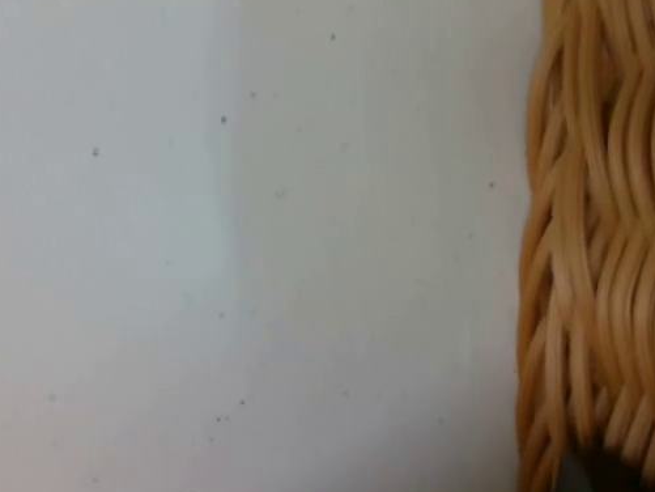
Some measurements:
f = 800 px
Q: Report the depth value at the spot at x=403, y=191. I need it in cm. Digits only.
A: 13.0
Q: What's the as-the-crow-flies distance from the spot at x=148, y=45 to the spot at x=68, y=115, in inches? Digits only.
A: 0.5
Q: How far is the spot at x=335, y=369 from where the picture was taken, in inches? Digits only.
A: 5.0
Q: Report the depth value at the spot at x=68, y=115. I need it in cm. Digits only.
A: 9.9
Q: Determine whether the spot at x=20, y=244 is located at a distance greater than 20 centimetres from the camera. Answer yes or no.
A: No.
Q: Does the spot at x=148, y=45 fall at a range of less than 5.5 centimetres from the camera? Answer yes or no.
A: No.
